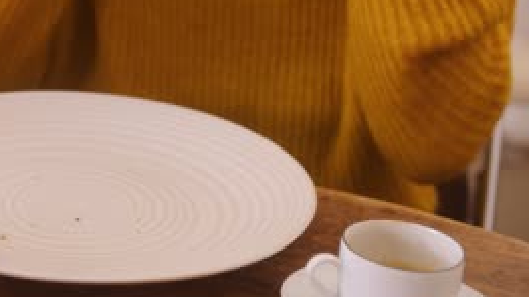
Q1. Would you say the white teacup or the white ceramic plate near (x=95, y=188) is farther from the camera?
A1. The white ceramic plate.

